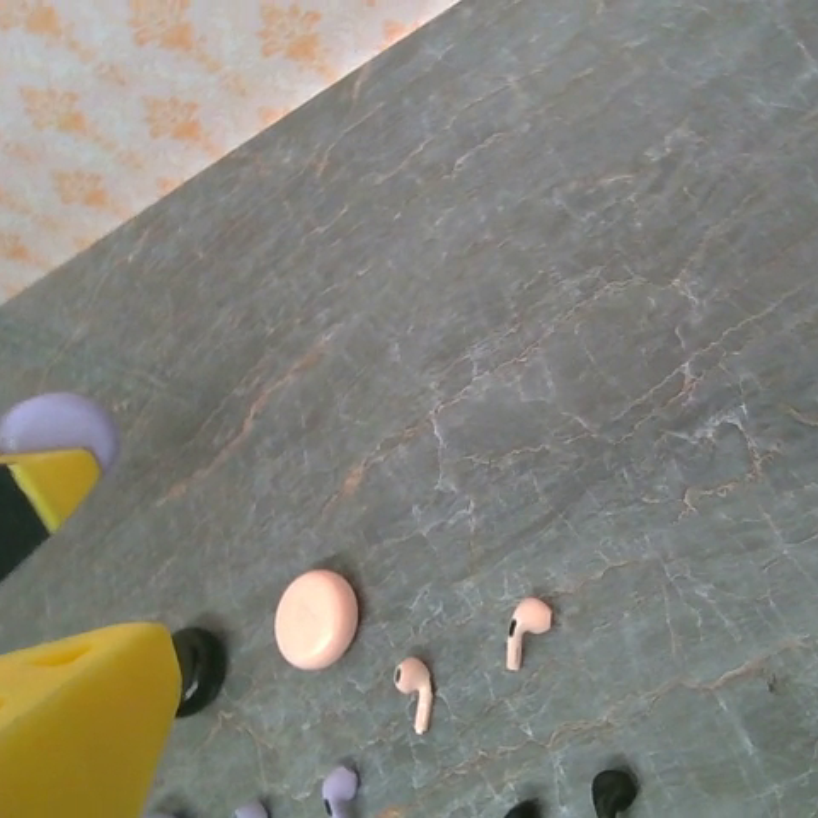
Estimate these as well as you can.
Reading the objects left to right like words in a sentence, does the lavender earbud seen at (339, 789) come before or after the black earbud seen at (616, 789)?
before

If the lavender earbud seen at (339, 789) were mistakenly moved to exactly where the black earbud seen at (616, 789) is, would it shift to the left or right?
right

